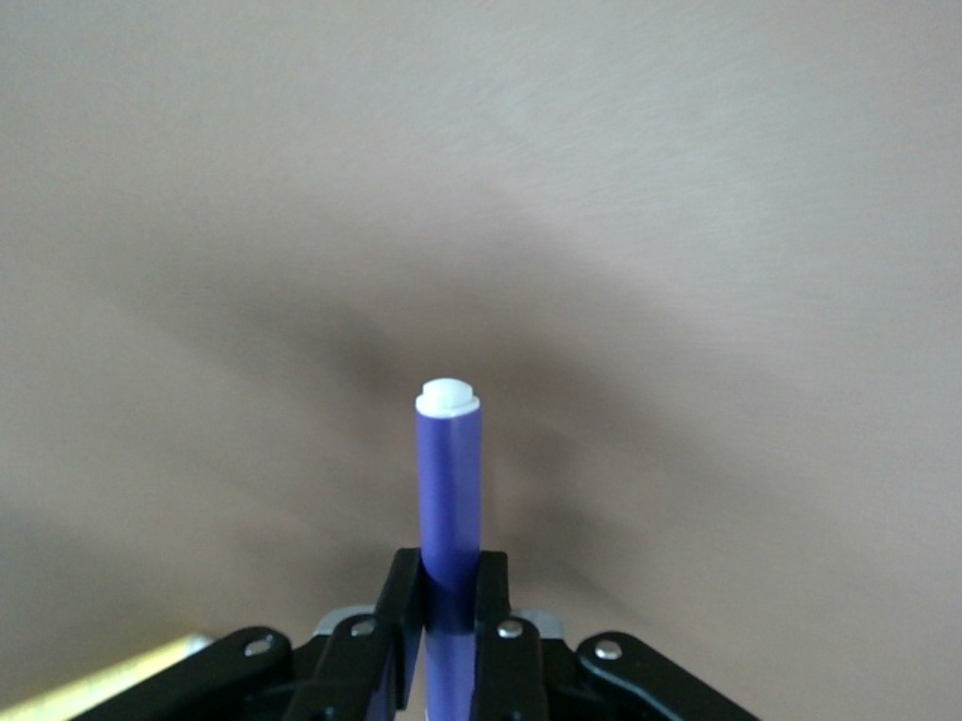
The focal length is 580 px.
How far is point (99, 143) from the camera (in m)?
0.158
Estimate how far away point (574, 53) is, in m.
0.144
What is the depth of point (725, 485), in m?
0.168
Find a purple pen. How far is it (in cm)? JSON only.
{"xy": [448, 409], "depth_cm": 13.5}
